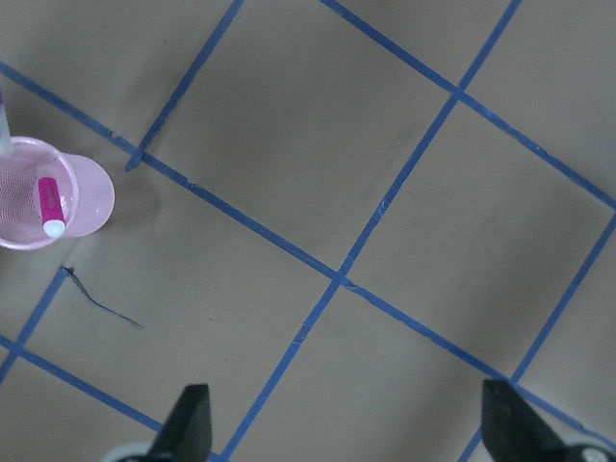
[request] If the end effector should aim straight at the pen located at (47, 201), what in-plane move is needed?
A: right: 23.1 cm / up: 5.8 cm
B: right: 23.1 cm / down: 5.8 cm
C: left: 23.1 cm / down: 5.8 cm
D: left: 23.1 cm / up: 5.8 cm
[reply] D
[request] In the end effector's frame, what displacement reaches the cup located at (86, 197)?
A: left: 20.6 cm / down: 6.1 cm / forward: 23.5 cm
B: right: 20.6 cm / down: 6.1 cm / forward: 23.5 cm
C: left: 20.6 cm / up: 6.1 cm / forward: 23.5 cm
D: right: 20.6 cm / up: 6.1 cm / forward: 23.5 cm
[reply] C
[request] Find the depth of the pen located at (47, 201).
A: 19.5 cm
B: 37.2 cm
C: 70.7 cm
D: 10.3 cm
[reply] B
